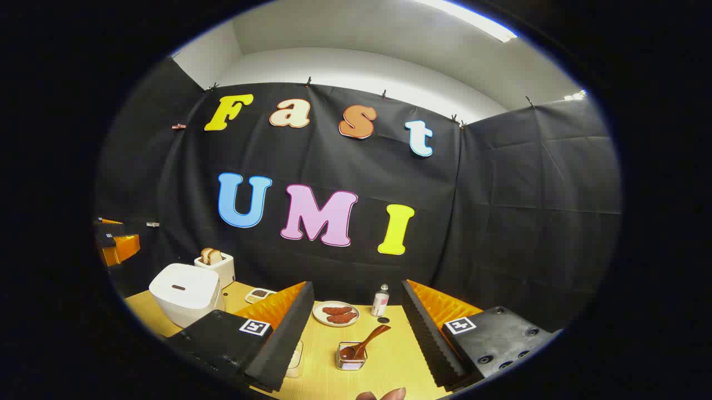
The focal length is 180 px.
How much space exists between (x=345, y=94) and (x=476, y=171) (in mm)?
1000

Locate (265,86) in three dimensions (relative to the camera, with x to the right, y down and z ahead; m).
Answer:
(-0.601, -0.879, 0.795)

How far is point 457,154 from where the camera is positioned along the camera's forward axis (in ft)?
3.497

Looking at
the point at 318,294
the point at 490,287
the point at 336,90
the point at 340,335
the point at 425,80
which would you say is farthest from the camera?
the point at 425,80

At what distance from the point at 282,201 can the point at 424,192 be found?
77.4 centimetres

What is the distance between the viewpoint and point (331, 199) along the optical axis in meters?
0.871

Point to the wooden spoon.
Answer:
(364, 343)

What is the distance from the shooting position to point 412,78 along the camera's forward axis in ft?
3.966

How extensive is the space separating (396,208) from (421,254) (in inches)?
13.33

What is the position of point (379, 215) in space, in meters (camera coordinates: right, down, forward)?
(0.116, 0.065, 0.910)

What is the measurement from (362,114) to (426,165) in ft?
1.731

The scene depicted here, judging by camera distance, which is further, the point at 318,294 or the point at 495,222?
the point at 318,294

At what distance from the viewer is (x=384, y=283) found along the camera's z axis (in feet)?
2.911

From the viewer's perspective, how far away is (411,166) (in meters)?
0.979

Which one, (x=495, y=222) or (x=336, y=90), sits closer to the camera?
(x=495, y=222)

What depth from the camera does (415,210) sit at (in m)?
0.950

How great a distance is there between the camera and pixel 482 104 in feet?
4.392

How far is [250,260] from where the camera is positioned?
0.781 meters

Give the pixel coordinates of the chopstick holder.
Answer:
(350,363)
